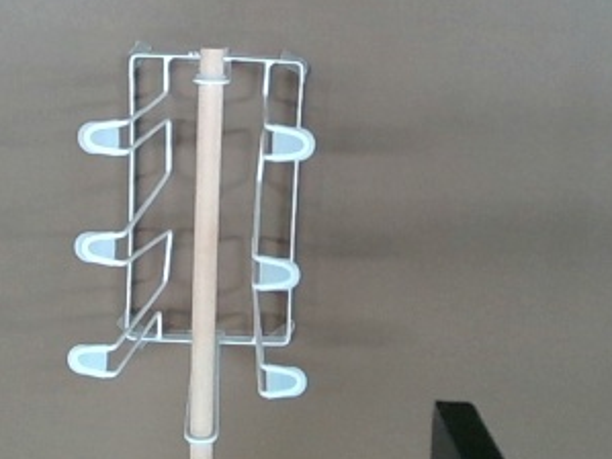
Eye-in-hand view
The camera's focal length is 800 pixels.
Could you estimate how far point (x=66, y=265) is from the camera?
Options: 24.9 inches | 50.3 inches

24.9 inches

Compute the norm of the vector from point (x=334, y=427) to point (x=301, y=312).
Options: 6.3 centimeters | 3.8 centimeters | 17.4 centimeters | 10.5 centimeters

10.5 centimeters

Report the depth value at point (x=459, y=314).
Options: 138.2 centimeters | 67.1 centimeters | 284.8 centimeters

67.1 centimeters

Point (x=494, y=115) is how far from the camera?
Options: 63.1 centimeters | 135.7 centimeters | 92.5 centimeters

63.1 centimeters

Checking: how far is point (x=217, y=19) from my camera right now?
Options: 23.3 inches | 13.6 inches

23.3 inches

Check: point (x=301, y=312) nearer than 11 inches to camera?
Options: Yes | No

No

